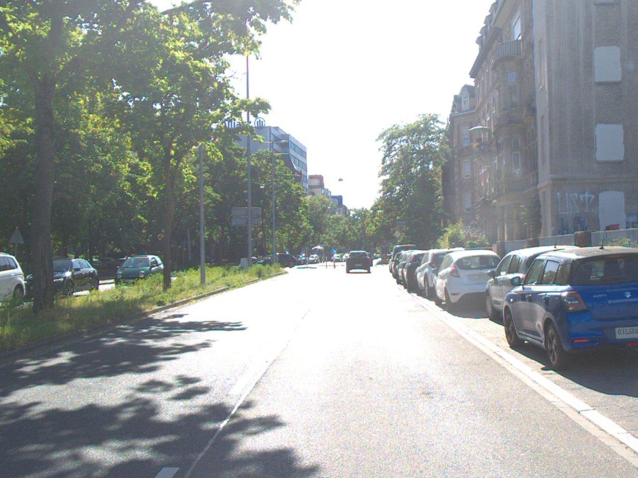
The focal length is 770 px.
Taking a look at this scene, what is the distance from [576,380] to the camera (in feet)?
28.7

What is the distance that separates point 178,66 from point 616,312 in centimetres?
1254

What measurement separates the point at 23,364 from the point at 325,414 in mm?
5192

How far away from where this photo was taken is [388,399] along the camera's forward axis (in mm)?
7877

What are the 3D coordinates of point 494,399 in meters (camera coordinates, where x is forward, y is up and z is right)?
(7.84, -1.58, 1.82)

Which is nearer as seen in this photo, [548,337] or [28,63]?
[548,337]

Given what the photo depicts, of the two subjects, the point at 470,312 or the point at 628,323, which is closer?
the point at 628,323

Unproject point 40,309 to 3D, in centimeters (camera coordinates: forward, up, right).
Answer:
(1506, -128, -530)

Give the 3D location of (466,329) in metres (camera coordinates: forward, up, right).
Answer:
(14.73, -1.68, 2.86)

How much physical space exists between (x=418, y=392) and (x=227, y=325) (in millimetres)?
7976

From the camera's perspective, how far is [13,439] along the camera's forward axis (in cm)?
635

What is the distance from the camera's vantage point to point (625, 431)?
6376 mm

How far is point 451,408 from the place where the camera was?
750 cm

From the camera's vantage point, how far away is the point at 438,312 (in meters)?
18.8

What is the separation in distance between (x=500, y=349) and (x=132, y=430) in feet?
22.1

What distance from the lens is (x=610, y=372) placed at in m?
9.25

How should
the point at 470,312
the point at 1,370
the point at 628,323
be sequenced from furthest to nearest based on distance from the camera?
the point at 470,312
the point at 1,370
the point at 628,323

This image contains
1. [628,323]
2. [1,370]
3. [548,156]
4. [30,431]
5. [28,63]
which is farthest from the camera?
[548,156]

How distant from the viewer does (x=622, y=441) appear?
19.9ft

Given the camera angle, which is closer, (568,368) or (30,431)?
(30,431)

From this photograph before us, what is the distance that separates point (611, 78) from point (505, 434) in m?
34.2

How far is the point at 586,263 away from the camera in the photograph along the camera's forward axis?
31.8ft

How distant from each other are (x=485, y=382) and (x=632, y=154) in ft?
103
